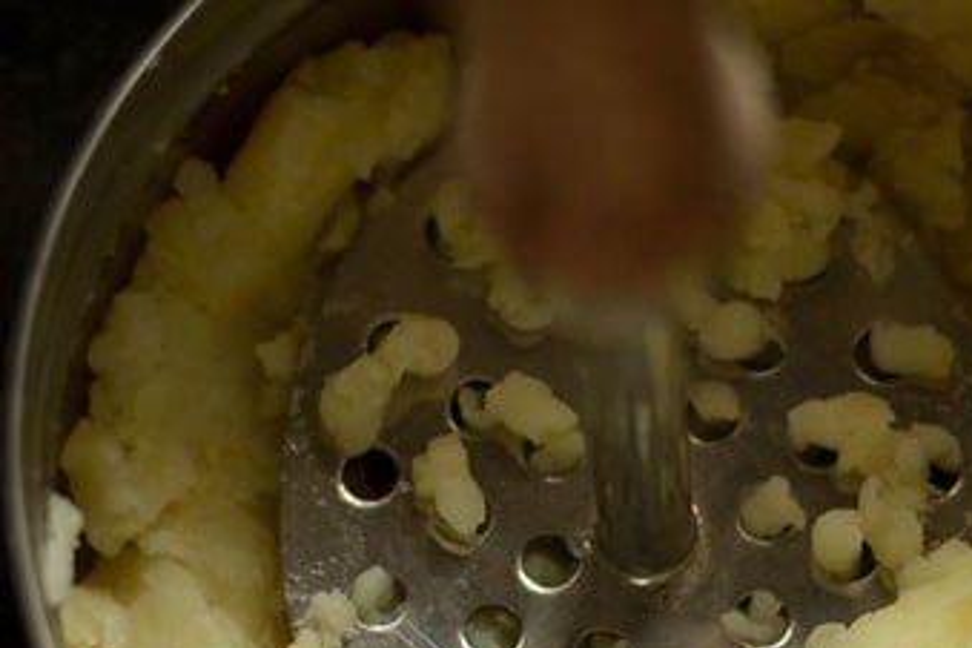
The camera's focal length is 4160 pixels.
What depth does the camera see the point at (288,428) at? A rough figure will do. Tell me briefly.
Answer:
49 cm from the camera.
Tell me the distance between the camera and the masher perforated plate. A rough figure will do. Answer in a sentence.
Answer:
The depth is 48 cm.
Range to the masher metal handle? A rough figure will do. Tell me briefly.
Answer:
46 cm.
